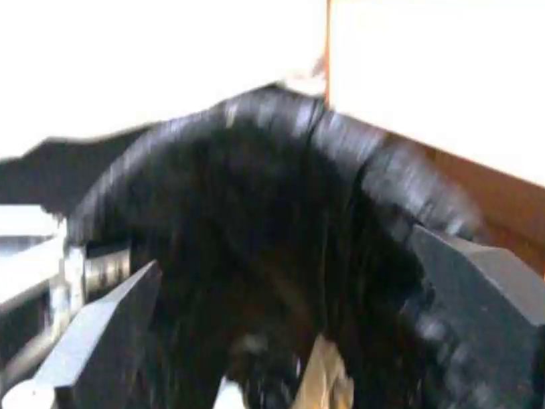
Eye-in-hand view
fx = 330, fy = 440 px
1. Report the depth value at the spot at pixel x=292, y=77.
I'd say 58.7 centimetres.
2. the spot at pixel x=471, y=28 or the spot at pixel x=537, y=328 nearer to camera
The spot at pixel x=537, y=328, I think.
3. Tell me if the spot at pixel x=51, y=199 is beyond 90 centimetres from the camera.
No.
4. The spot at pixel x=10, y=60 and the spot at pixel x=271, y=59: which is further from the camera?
My answer is the spot at pixel x=271, y=59.
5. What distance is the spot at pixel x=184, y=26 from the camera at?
Roughly 47.0 centimetres.
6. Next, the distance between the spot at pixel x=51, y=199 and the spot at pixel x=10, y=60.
That's roughly 16.3 centimetres.
